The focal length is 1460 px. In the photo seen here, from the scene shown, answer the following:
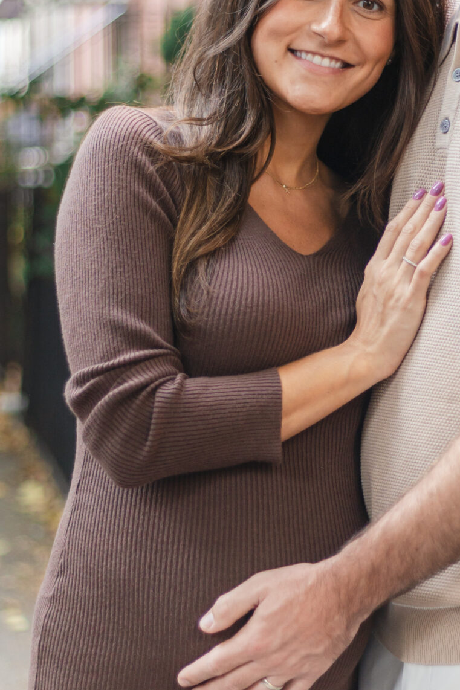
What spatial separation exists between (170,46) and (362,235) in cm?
409

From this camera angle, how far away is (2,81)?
58.7ft

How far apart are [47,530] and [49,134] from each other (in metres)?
2.12

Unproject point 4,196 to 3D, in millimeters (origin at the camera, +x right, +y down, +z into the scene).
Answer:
(-1444, -954, 9427)

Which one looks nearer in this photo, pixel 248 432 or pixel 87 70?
pixel 248 432

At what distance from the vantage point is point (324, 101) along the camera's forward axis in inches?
80.7

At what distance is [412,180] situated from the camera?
2.04 m

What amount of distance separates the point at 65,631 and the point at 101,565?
108mm

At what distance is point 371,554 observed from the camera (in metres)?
1.83

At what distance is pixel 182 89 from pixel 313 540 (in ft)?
2.23

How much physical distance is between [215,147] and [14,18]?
63.8ft

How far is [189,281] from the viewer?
1.97 meters

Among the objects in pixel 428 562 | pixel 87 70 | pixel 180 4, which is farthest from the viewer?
pixel 87 70

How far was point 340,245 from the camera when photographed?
7.01 ft

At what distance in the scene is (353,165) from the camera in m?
2.23

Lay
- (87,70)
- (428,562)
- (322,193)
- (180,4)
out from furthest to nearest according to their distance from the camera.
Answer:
(87,70) → (180,4) → (322,193) → (428,562)

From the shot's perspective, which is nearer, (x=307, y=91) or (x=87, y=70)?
(x=307, y=91)

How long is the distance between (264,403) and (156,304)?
7.6 inches

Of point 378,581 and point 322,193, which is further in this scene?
point 322,193

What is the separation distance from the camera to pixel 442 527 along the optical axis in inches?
69.9

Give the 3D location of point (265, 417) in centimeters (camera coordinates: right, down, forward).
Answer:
(5, 10, 193)

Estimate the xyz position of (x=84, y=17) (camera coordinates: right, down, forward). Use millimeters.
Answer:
(-2595, -5841, 25933)

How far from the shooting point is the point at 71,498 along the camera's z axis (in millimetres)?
2134
